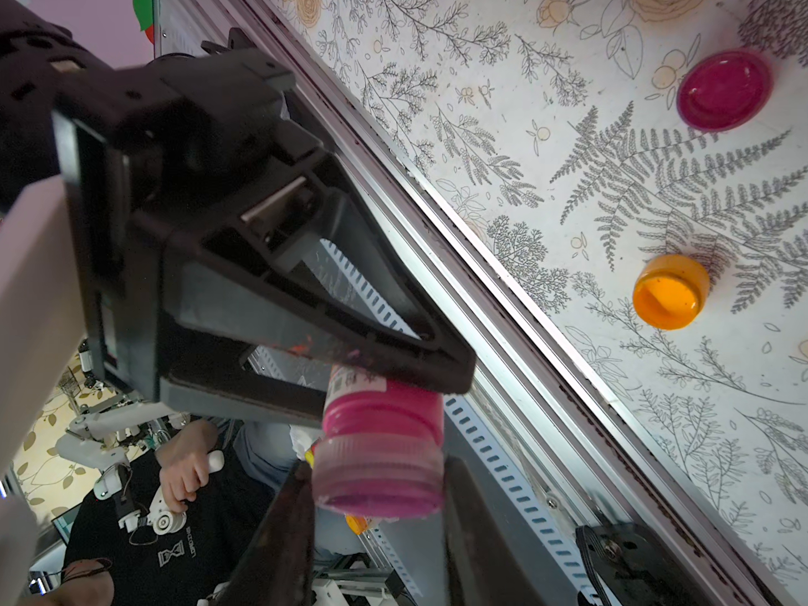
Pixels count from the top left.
How much jaw opening does the lid require? Answer: about 2.0 cm
Please report the distance between the lens and the pink disc. Answer: about 16.5 cm
Give me the depth of the lid. Answer: about 8.4 cm
Quick question, how long is the lid? Answer: about 3.0 cm
